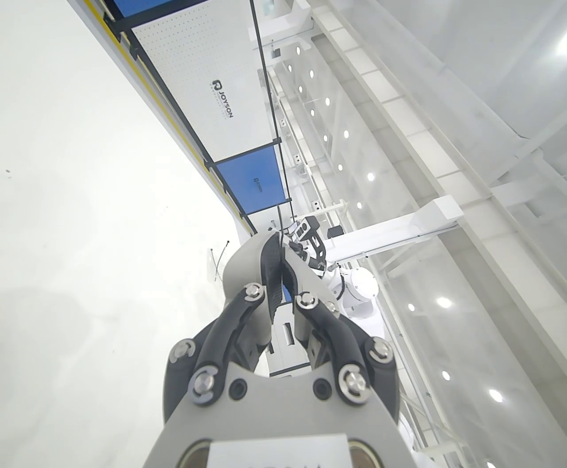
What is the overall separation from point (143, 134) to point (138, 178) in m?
0.11

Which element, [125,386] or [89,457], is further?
[125,386]

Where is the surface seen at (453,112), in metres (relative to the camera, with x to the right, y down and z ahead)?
(2.496, -1.904, 2.775)

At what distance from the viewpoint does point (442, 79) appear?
2.78 metres

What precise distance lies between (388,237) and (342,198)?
2755 millimetres

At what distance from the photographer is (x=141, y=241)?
0.27m

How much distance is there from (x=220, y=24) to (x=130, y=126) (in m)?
1.88

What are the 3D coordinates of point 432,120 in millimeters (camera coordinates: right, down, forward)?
(2420, -1961, 3086)

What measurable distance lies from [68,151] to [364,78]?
4.94 meters

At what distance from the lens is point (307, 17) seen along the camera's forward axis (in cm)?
417.5

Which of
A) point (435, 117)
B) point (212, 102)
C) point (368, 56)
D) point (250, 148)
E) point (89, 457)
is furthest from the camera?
point (368, 56)

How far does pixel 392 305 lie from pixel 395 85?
4543 mm

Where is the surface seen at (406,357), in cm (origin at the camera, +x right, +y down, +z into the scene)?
(280.9, 243.4, 435.5)

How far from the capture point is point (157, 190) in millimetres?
343

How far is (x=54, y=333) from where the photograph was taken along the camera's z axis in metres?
0.14

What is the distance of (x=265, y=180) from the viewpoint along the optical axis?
3.31m

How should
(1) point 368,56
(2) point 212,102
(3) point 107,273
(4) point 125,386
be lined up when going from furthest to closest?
(1) point 368,56, (2) point 212,102, (3) point 107,273, (4) point 125,386

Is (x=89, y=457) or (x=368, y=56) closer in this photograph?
(x=89, y=457)

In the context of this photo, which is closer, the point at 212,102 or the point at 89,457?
the point at 89,457

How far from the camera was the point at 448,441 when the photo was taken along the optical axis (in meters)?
3.32

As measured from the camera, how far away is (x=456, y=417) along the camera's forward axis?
11.286 ft

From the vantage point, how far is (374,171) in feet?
14.52

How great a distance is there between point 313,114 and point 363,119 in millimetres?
2045
